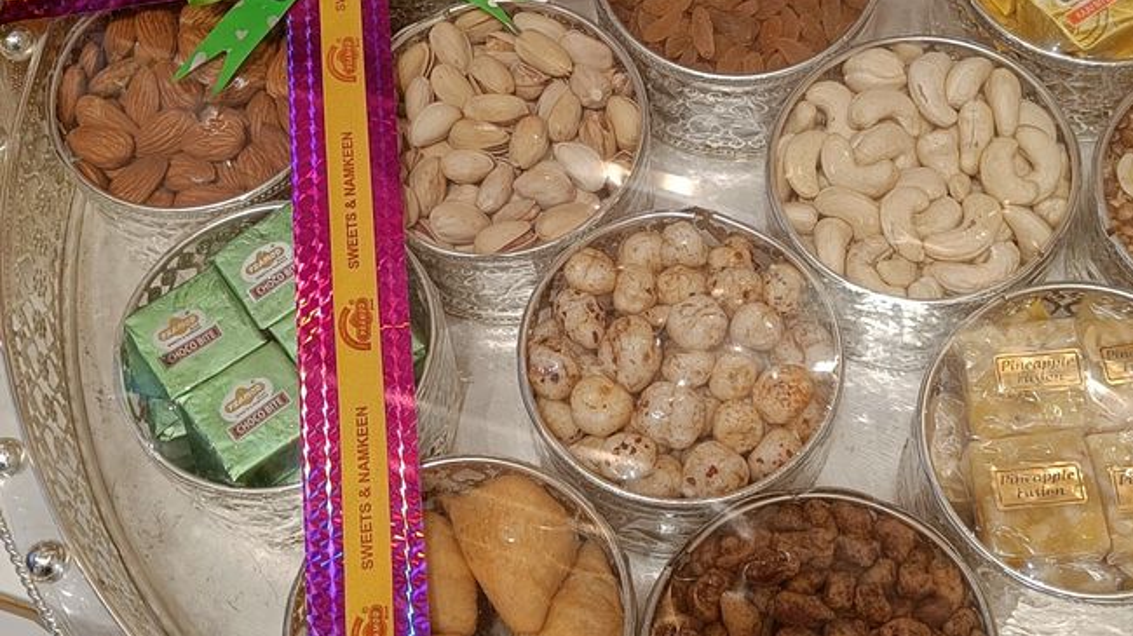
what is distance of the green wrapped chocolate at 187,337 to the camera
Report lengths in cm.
Roughly 66.8 centimetres.
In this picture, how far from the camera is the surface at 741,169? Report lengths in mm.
Around 715 millimetres.
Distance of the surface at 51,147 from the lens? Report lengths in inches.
Approximately 28.0 inches.
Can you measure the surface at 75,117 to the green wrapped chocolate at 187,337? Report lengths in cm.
That's roughly 9.2 centimetres.
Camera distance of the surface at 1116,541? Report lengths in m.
Its depth is about 0.636 metres.
